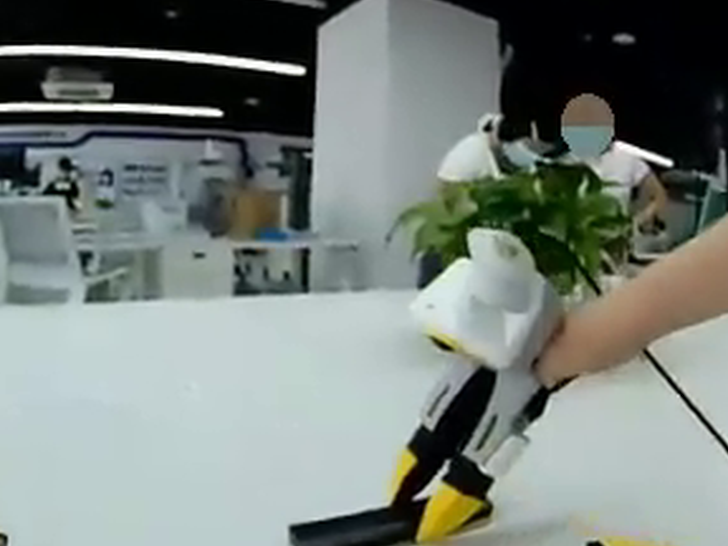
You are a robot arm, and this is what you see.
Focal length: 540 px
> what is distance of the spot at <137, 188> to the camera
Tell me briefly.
Approximately 4.43 meters.
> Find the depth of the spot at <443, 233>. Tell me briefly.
Approximately 0.83 meters.
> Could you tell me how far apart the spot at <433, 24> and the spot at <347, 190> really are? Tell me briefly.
~1.26 meters
